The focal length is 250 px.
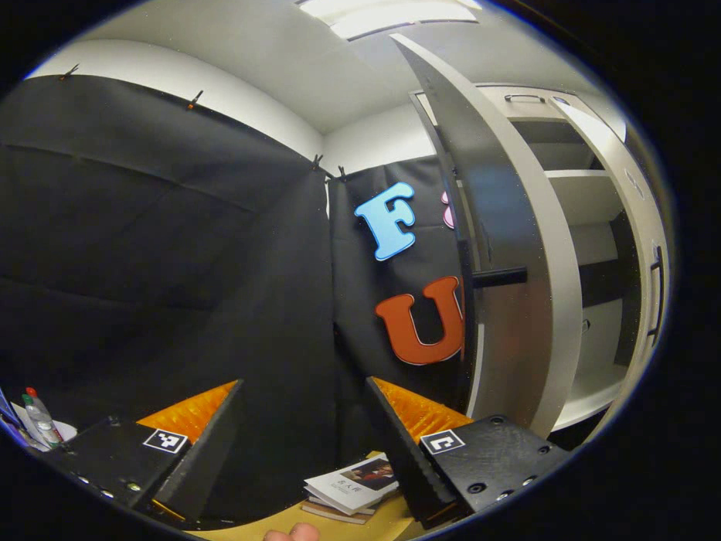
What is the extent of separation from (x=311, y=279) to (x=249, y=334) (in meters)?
0.354

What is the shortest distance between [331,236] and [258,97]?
3.868ft

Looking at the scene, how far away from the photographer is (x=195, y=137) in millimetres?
487

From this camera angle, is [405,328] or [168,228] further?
[405,328]

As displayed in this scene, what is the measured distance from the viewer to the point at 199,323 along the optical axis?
0.520m

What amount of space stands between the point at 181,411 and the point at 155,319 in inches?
20.30

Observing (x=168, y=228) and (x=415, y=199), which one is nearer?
(x=168, y=228)

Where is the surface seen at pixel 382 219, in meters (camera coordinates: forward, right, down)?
(1.022, 0.098, -0.241)

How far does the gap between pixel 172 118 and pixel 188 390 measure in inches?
33.44

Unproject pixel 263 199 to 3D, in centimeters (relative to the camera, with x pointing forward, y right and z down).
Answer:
(73.9, -30.8, -26.8)

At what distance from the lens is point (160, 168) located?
1.363 feet

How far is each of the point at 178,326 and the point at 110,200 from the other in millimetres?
387

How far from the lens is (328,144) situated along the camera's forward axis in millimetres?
1738

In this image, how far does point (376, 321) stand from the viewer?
984mm

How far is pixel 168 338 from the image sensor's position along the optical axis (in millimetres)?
440

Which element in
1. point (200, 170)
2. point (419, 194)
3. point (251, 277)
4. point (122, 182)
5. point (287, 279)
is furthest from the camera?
point (419, 194)

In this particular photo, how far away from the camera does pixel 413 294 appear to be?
919 mm

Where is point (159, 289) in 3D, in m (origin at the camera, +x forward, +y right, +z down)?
(0.436, -0.455, 0.049)

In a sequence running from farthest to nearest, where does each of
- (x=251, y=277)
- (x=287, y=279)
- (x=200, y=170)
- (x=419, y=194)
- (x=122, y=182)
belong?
(x=419, y=194) > (x=287, y=279) > (x=251, y=277) > (x=200, y=170) > (x=122, y=182)

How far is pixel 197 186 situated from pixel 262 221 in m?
0.251

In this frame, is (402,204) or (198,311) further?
(402,204)

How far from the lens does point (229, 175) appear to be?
2.005ft

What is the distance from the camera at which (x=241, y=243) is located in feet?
2.142
